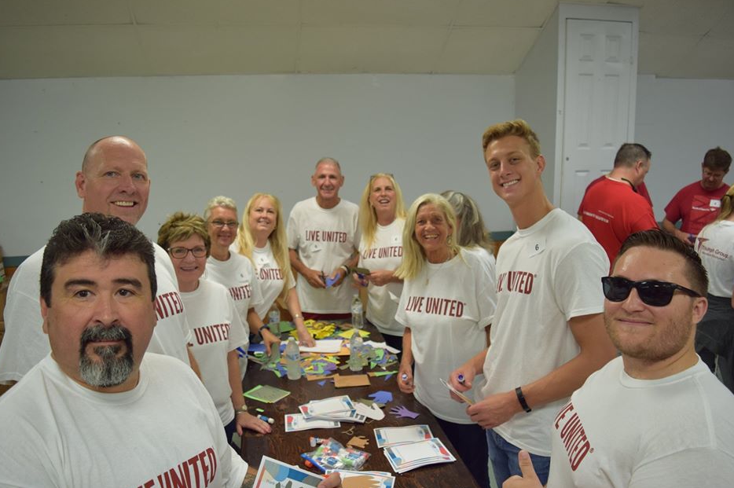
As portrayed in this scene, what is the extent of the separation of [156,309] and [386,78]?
12.9 feet

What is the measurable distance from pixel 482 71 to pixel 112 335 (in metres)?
4.78

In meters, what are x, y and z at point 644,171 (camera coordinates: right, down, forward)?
(2.27, -0.59, 3.50)

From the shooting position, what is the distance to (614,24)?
405 cm

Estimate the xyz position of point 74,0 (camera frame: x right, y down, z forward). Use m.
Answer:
(-2.41, -2.01, 3.59)

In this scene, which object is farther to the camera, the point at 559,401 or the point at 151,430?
the point at 559,401

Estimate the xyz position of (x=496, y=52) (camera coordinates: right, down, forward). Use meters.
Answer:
(1.36, -2.01, 4.53)

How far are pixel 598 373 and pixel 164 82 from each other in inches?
187

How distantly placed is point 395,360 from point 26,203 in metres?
4.23

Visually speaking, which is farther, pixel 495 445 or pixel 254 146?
pixel 254 146

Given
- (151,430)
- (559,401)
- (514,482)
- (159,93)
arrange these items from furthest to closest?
(159,93) → (559,401) → (514,482) → (151,430)

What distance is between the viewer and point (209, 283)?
2.23 m

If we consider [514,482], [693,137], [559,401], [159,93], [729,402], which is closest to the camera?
[729,402]

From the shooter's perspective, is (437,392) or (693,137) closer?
(437,392)

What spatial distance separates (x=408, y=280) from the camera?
7.85 feet

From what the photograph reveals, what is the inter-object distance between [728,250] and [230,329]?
10.9 ft

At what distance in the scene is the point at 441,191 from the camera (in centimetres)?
500

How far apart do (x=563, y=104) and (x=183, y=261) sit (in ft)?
11.9

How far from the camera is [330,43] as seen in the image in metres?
4.27

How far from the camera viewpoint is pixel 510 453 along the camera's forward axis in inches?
68.0

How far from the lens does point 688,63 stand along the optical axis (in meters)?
4.97

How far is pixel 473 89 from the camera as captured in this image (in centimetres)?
489

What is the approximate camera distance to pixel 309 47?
4.29m
